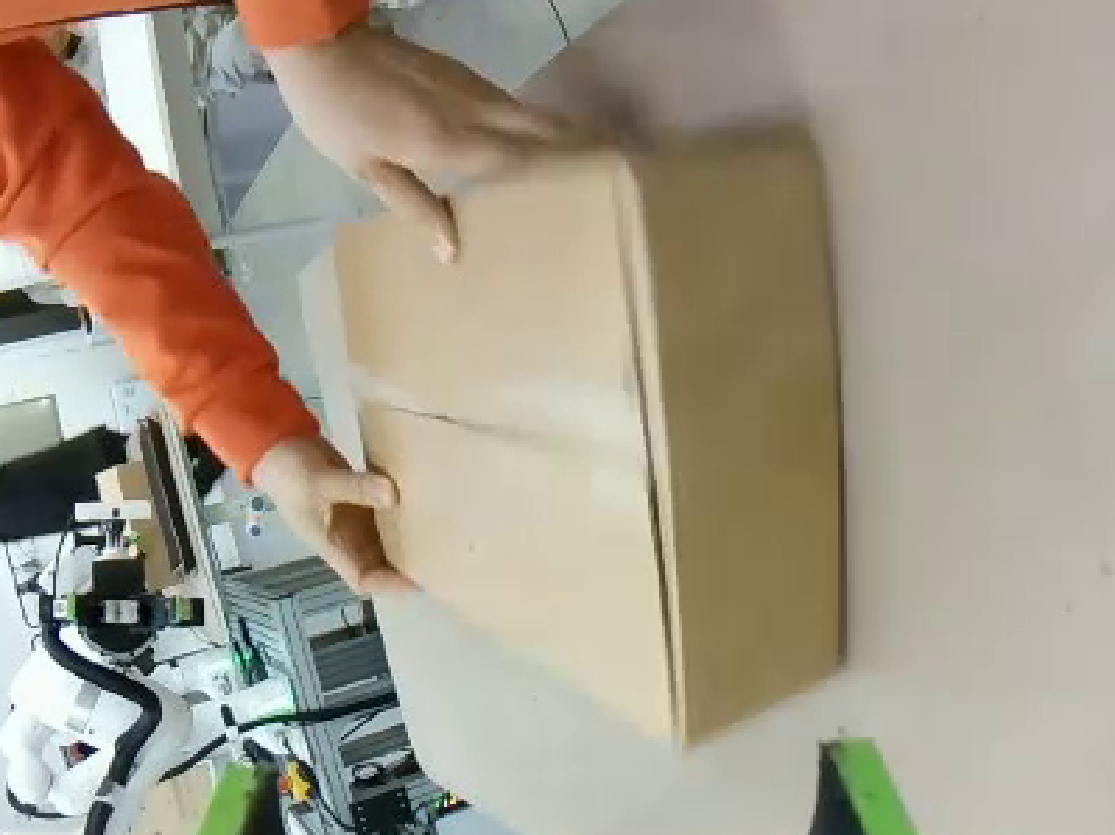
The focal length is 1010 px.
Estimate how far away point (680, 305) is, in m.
0.381
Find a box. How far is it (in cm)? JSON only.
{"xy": [602, 428], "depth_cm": 42.5}
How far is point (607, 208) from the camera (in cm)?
37.9
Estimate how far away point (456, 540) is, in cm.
60.3
